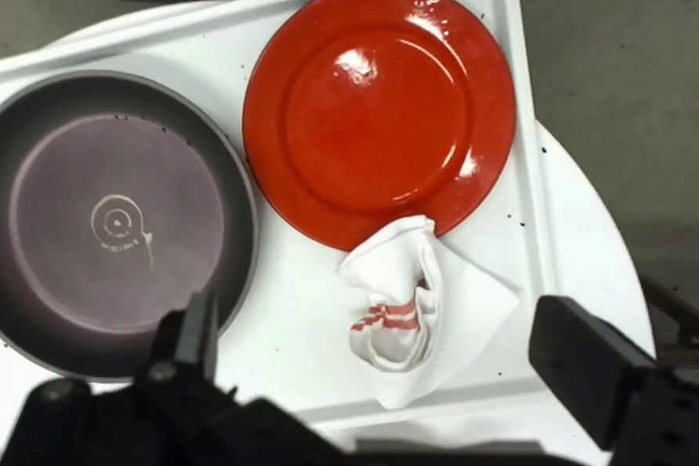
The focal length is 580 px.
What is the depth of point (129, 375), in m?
0.597
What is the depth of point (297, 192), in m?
0.568
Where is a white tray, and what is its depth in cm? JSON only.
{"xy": [285, 359], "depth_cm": 62.9}
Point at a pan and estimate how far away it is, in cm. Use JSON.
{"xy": [104, 208], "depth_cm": 60.7}
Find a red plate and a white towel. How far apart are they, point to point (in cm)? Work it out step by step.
Red plate: at (379, 110), depth ~ 55.5 cm
White towel: at (439, 304), depth ~ 52.2 cm
Gap in the image plane ~ 19.0 cm
Depth gap = 55.5 - 52.2 = 3.3 cm
Distance = sqrt(gap in the image plane**2 + depth gap**2) = sqrt(19.0**2 + 3.3**2) = 19.3 cm
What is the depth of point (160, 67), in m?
0.573
